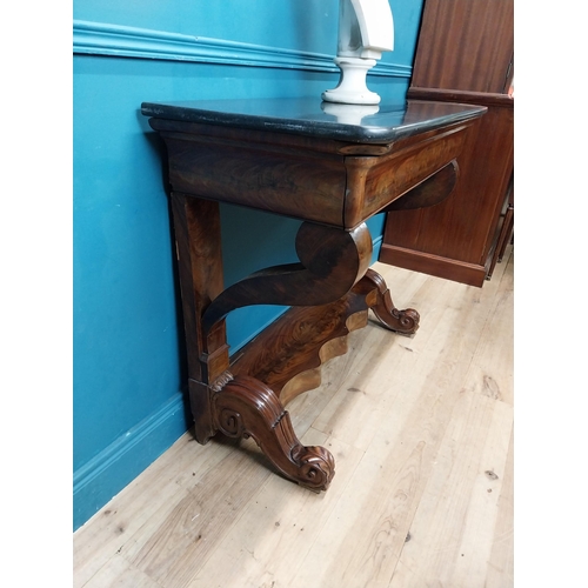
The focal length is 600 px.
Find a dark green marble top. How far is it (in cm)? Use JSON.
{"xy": [318, 117], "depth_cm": 129.4}
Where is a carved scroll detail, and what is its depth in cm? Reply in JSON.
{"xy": [305, 276], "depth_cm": 142.8}
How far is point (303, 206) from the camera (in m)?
1.332
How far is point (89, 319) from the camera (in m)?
1.456
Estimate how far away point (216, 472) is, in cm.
175.6
